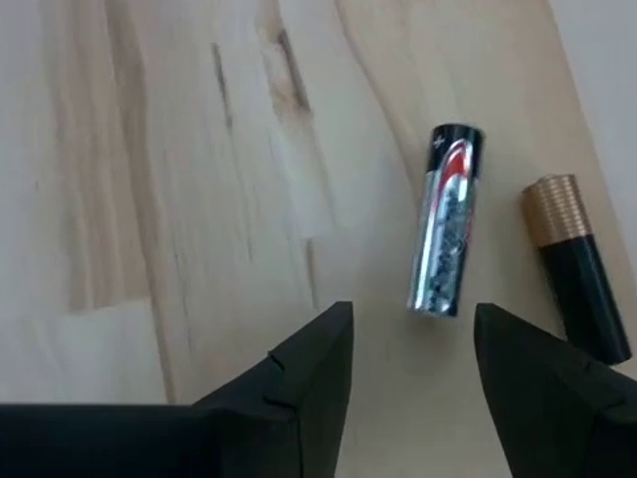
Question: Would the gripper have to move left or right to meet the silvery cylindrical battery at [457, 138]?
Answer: Right

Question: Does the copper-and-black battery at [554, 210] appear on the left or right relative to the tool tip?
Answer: Right

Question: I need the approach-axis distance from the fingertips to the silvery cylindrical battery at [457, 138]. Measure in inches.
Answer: 0.7 inches

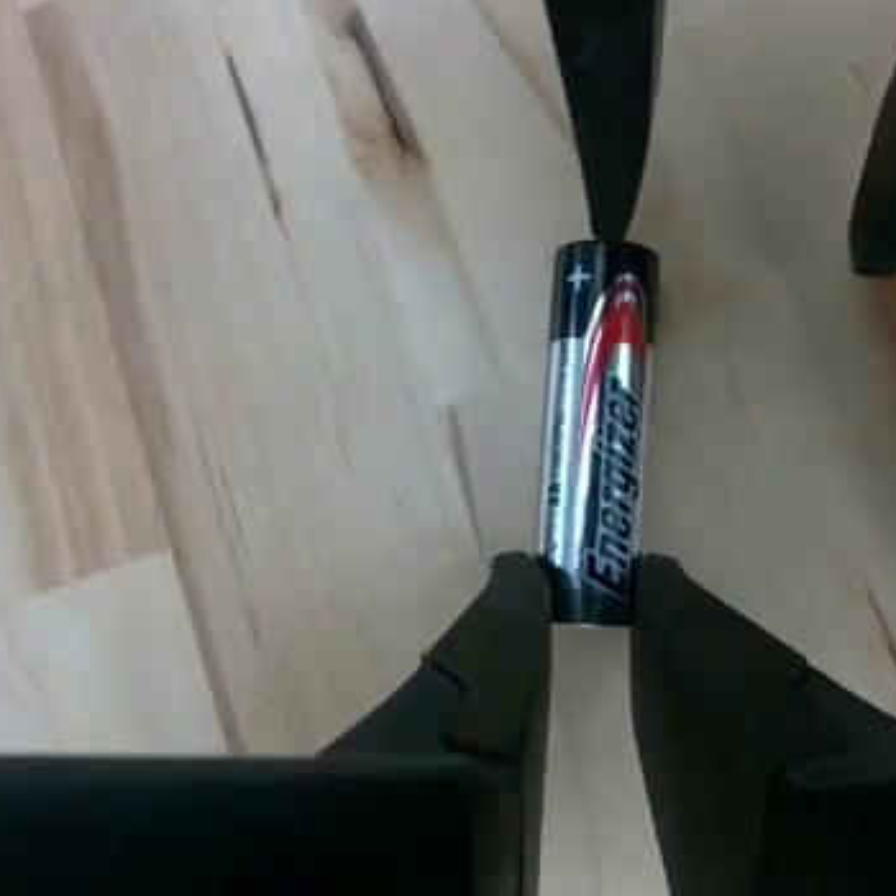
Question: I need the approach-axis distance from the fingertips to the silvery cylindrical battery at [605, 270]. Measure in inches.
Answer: 0.4 inches

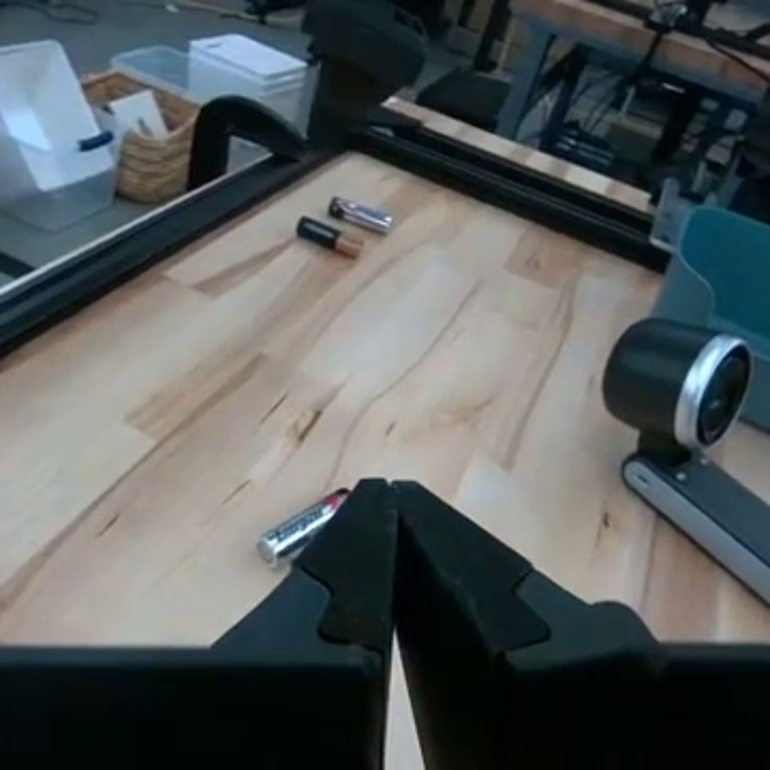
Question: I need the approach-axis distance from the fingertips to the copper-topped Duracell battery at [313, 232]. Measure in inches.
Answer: 16.2 inches

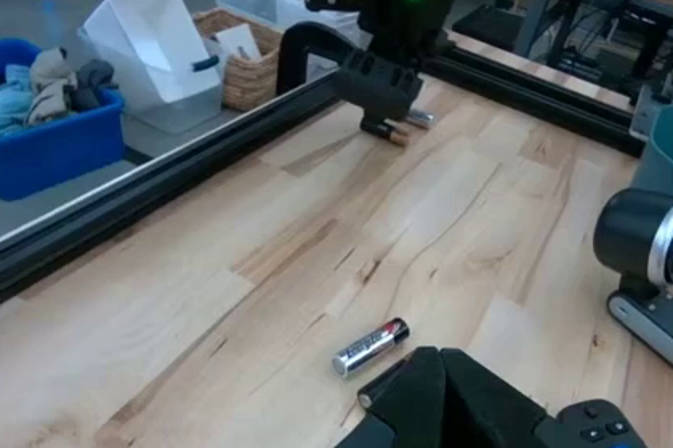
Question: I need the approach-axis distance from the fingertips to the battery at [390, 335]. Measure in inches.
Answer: 6.8 inches

